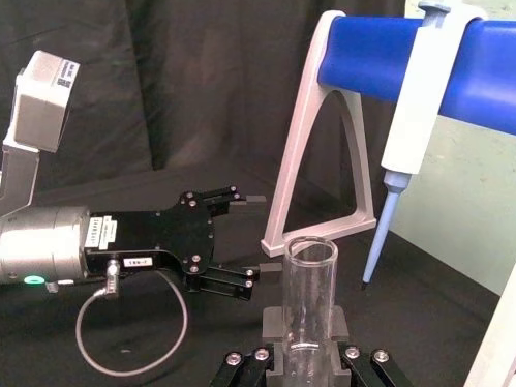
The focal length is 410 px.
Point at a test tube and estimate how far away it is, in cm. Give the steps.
Location: (310, 256)
Endpoints: (283, 318), (331, 320)
Span in the image = √((331 − 283)² + (320 − 318)²) = 48 px
Actual span ≈ 1.6 cm
Distance from the camera = focal length × actual span / span in the image = 410 × 1.6 / 48 = 13.7 cm
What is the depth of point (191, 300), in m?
0.43
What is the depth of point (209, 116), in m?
0.78
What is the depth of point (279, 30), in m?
0.75
